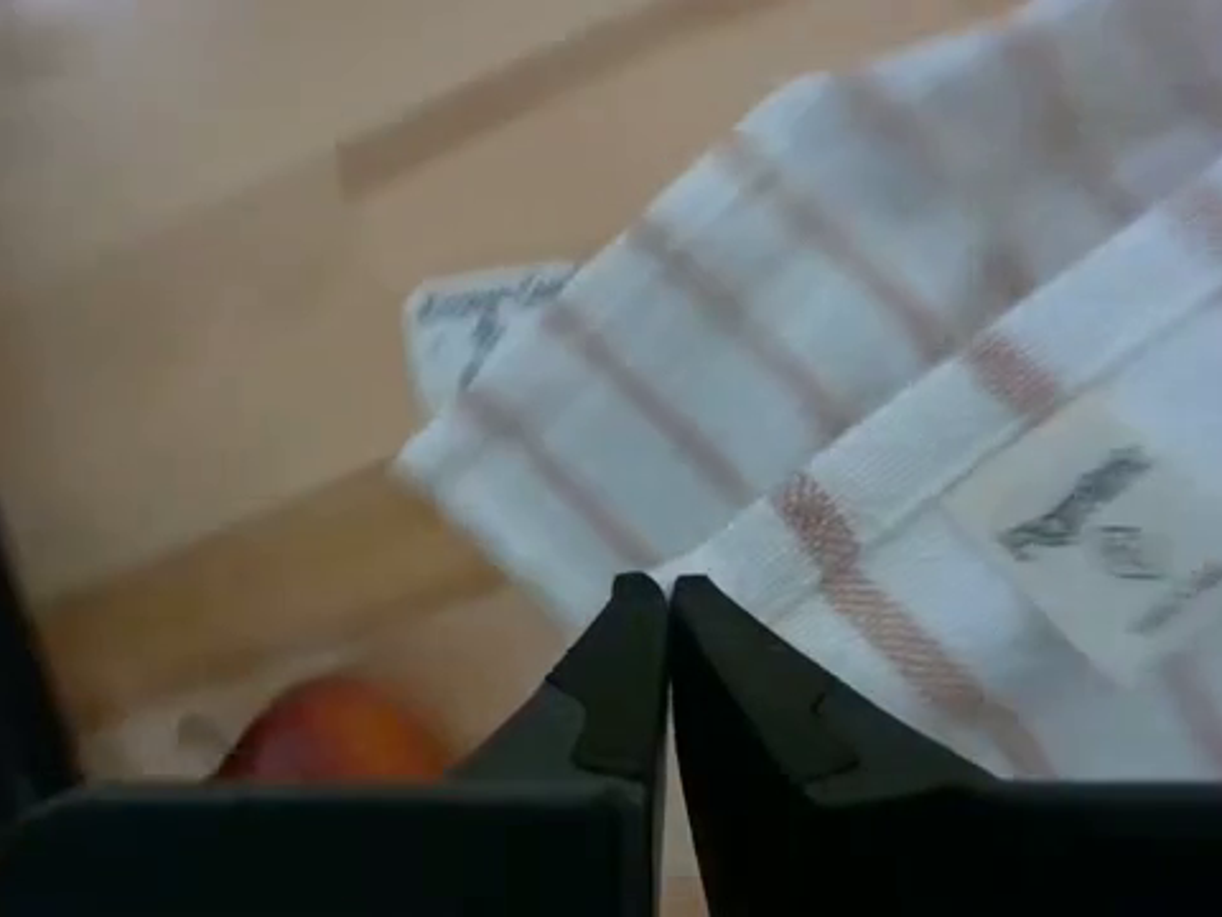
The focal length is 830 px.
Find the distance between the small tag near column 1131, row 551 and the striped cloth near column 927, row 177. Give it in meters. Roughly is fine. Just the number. 0.11
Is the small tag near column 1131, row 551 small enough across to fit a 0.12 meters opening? yes
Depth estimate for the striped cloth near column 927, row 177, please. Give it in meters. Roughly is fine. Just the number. 0.22
